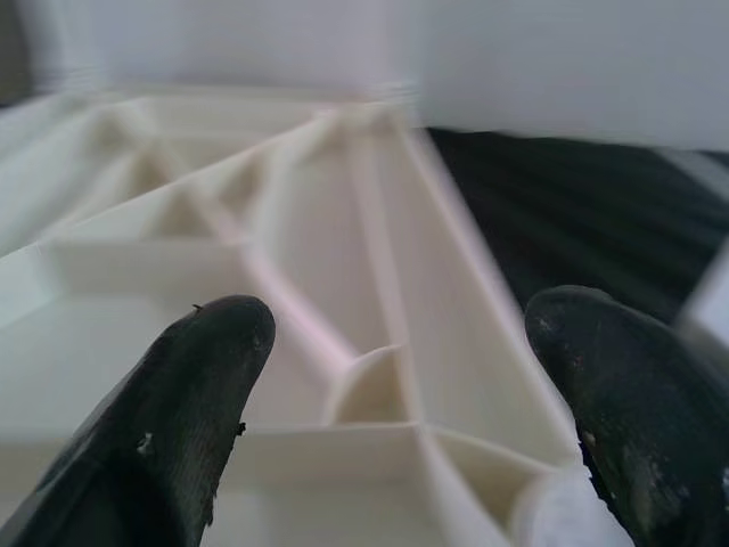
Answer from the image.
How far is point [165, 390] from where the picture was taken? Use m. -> roughly 0.065m
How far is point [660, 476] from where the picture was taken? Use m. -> roughly 0.062m
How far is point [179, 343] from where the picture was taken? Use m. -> roughly 0.073m
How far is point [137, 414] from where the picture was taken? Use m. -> roughly 0.060m
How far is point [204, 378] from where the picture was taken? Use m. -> roughly 0.071m
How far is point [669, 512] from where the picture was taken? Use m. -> roughly 0.060m
